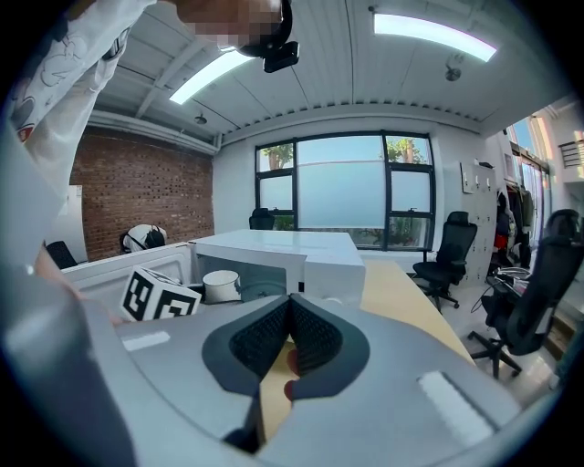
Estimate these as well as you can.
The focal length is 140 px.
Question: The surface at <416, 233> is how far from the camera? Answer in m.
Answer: 1.86

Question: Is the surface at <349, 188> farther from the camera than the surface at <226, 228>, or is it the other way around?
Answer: surface at <226, 228>

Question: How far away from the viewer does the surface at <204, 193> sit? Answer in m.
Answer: 2.68

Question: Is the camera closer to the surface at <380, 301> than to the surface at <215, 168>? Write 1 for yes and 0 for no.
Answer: 1

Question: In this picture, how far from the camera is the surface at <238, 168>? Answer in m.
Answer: 2.52

